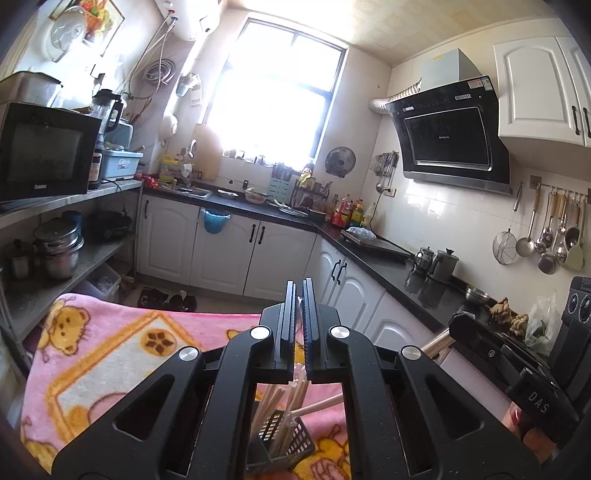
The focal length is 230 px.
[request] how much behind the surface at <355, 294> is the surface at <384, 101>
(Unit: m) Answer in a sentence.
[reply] Compared with the surface at <355, 294>, the surface at <384, 101> is farther from the lens by 0.71 meters.
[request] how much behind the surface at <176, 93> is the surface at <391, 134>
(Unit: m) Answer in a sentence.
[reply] Compared with the surface at <176, 93>, the surface at <391, 134> is farther from the lens by 0.47 meters.
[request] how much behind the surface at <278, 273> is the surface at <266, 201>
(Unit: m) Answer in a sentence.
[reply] Compared with the surface at <278, 273>, the surface at <266, 201> is farther from the lens by 0.28 meters.
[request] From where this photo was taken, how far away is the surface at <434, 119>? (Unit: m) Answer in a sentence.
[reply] From where the picture was taken, the surface at <434, 119> is about 1.03 meters away.
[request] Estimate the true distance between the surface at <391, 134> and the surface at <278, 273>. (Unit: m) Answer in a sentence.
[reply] A straight line from the surface at <391, 134> to the surface at <278, 273> would be 1.62 meters long.
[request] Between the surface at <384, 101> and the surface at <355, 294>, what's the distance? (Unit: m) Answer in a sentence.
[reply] The real-world distance between the surface at <384, 101> and the surface at <355, 294> is approximately 1.79 meters.
